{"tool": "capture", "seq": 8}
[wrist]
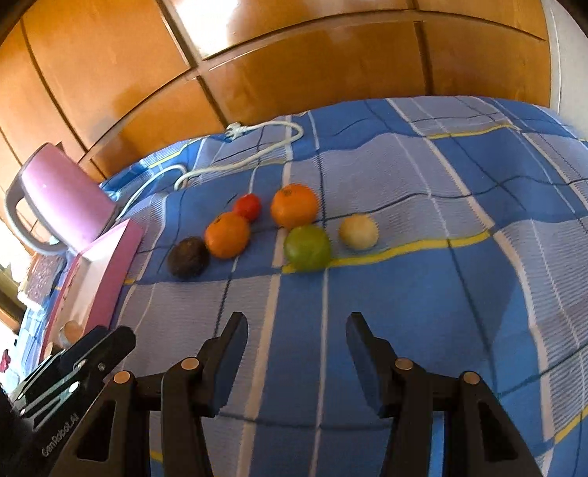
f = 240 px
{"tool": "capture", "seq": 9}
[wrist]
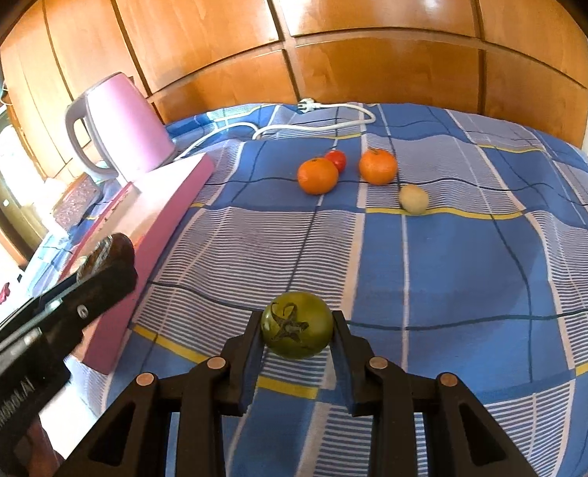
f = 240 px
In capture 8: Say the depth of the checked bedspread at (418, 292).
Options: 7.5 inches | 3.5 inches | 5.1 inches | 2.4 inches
5.1 inches
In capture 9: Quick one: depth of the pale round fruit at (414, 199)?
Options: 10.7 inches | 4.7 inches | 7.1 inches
7.1 inches
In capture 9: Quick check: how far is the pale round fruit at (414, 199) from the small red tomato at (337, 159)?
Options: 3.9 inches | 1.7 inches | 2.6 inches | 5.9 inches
3.9 inches
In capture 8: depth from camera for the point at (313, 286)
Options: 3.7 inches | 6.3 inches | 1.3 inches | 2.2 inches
6.3 inches
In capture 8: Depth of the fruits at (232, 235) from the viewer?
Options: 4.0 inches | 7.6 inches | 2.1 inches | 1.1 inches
7.6 inches
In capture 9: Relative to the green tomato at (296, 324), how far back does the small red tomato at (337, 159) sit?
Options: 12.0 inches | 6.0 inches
6.0 inches
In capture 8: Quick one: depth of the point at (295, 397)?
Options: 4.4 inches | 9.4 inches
4.4 inches
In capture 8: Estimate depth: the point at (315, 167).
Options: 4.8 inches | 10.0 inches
10.0 inches
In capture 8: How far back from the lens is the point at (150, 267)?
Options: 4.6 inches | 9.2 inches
9.2 inches
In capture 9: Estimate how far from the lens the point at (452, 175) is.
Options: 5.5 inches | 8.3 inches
8.3 inches
